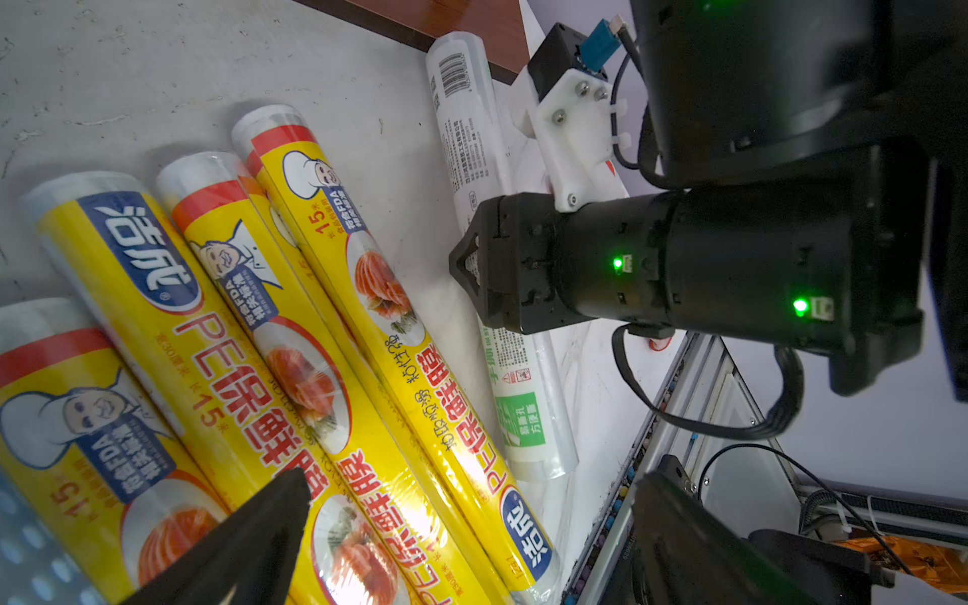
Q1. how far is the white roll at (529, 398) off the gripper centerline, left or right? Report lengths in cm. Count left as positive.
A1. -3.6

Q2. Along the gripper's pointing direction, how far is the fingertip plane from the white roll at (529, 398)? Report lengths in cm.
A2. 11.6

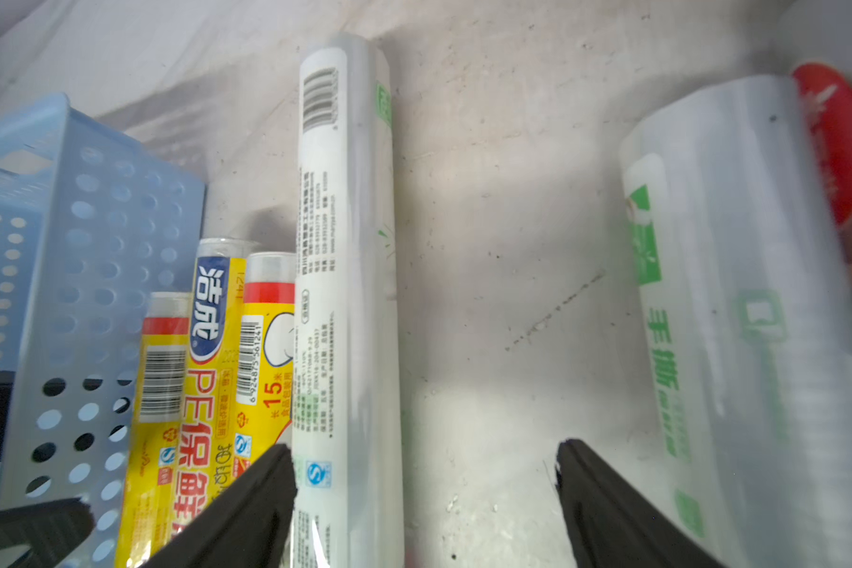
Q3. how far is the white roll at (767, 397) off the gripper centerline, left or right? Report lengths in cm. Positive means left.
A3. -9.0

Q4. Along the gripper's pointing direction, how far is the fingertip plane from the light-blue basket at (89, 214)? Report lengths in cm.
A4. 11.1

